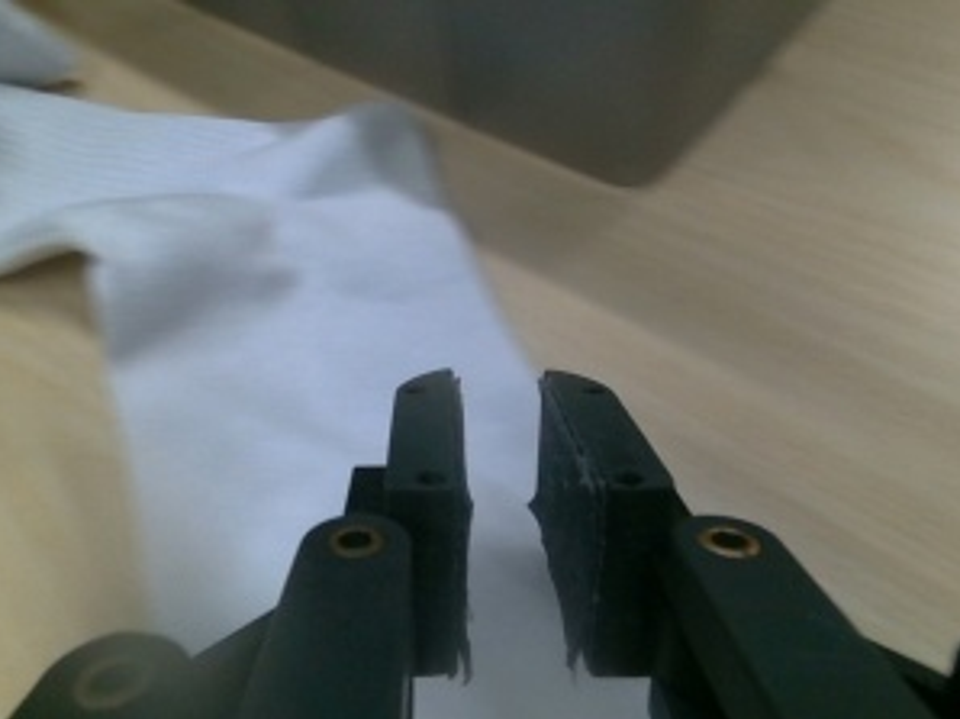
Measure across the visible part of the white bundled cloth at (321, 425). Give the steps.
Actual span ≈ 8.7 cm
Opposite edges: (148, 579), (481, 284)
Span in the image = sqrt((481 - 148)^2 + (579 - 284)^2) = 445 px
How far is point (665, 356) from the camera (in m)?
0.145
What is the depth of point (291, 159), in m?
0.174
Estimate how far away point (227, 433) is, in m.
0.128
